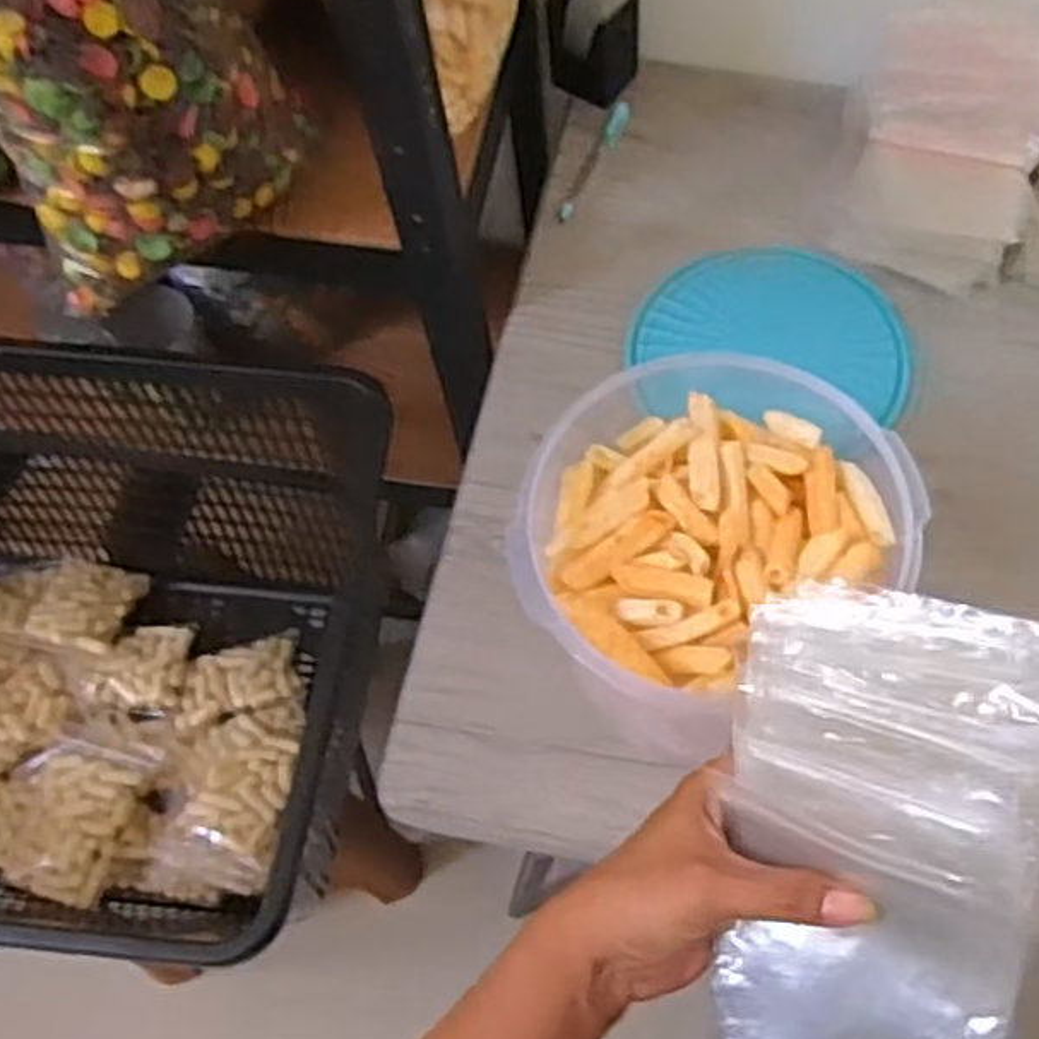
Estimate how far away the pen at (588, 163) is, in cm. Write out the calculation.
Opposite edges: (625, 99), (565, 223)
True size across the line of sight ≈ 11.6 cm
Size in pixels = √((625 − 565)² + (223 − 99)²) = 138 px
Focal length ≈ 1080 px
Distance from the camera = focal length × true size ÷ size in pixels = 1080 × 11.6 ÷ 138 = 90.8 cm
